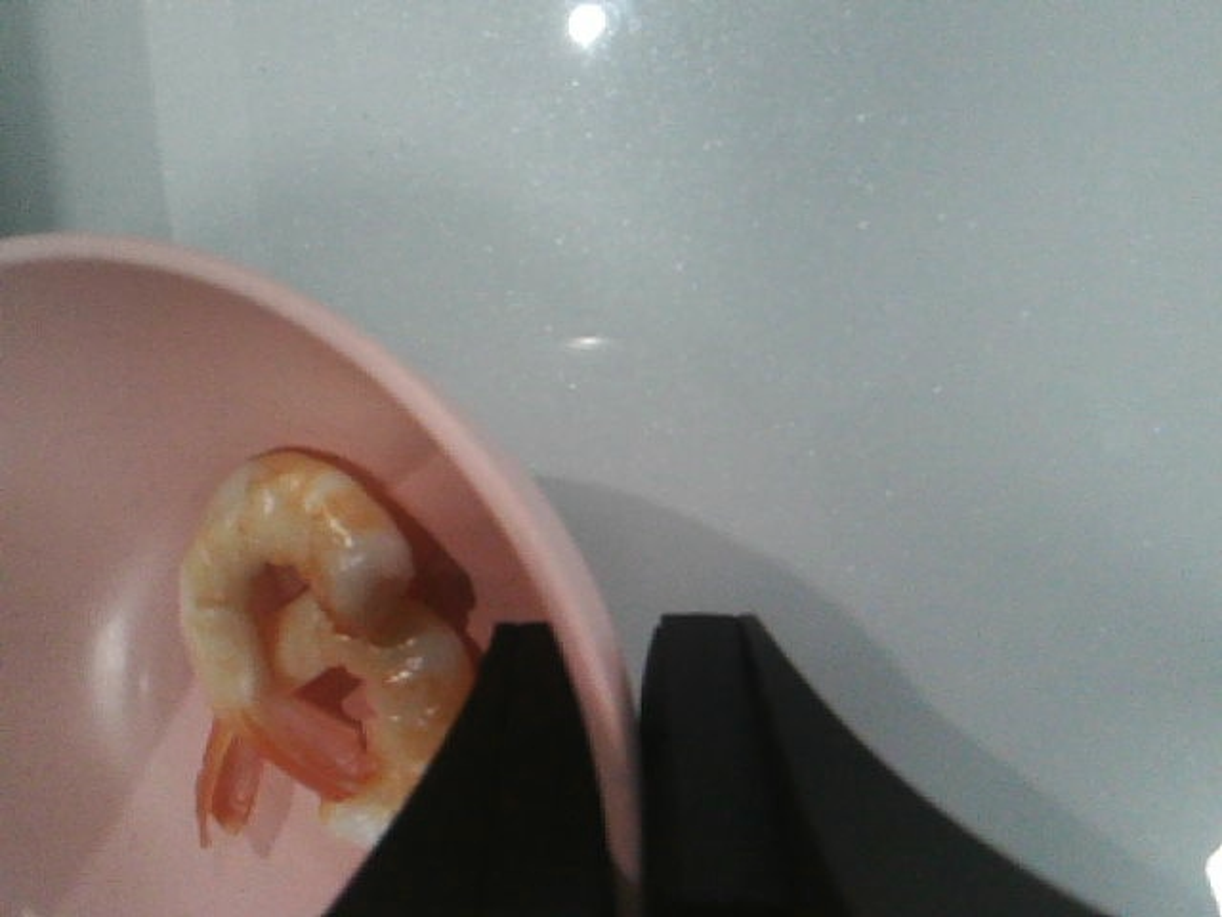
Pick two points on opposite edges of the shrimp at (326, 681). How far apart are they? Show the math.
Physical size: about 5.9 cm
Edge pixels: (324, 460), (328, 825)
Size in the image = sqrt((328 - 324)^2 + (825 - 460)^2) = 365 px
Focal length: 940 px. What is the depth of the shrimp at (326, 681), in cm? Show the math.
Depth = focal length * physical size / size in the image = 940 * 5.9 / 365 = 15.2 cm
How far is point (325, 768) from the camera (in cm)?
15.4
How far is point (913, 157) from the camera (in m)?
0.143
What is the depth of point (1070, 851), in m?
0.134
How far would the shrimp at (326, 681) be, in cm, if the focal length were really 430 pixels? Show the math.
Depth = focal length * physical size / size in the image = 430 * 5.9 / 365 = 7.0 cm
